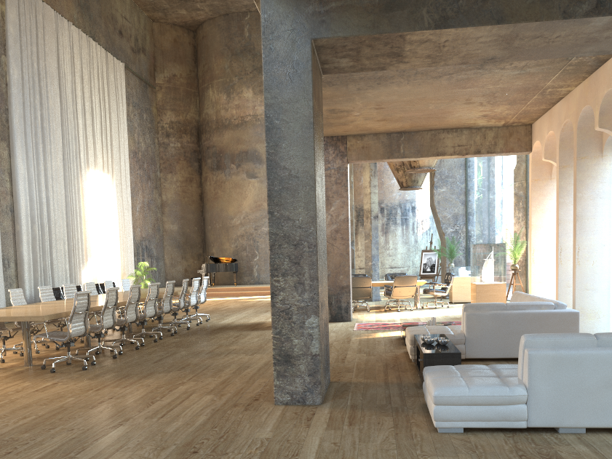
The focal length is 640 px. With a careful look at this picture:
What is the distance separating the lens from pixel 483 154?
13.3 metres

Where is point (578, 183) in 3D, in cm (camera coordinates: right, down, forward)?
(425, -69, 1028)

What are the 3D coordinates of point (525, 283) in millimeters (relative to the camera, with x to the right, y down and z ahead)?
(5814, 1439, 17107)

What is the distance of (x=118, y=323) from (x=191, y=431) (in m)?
5.38

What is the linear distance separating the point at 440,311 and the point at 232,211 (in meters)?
14.2

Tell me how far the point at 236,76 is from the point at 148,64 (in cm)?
365

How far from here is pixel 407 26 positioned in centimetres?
581

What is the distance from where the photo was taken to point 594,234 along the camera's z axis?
402 inches

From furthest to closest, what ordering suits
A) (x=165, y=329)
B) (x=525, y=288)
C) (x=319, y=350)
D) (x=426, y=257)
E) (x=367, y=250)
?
1. (x=426, y=257)
2. (x=367, y=250)
3. (x=525, y=288)
4. (x=165, y=329)
5. (x=319, y=350)

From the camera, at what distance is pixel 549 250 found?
13.1 metres

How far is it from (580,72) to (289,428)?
719 centimetres

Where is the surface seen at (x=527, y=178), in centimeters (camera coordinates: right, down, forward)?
(738, -165, 2192)

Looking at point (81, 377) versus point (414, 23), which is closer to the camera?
point (414, 23)

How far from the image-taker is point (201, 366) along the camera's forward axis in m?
8.12

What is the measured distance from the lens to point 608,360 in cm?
459

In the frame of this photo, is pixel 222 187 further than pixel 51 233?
Yes

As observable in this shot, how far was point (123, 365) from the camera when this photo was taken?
836cm

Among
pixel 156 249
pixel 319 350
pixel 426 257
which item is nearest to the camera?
pixel 319 350

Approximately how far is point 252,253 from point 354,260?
310 inches

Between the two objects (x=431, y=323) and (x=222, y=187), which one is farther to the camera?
(x=222, y=187)

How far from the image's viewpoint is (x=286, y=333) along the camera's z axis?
5.80 meters

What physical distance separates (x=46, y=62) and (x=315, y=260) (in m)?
15.4

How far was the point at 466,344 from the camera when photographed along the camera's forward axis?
7.90m
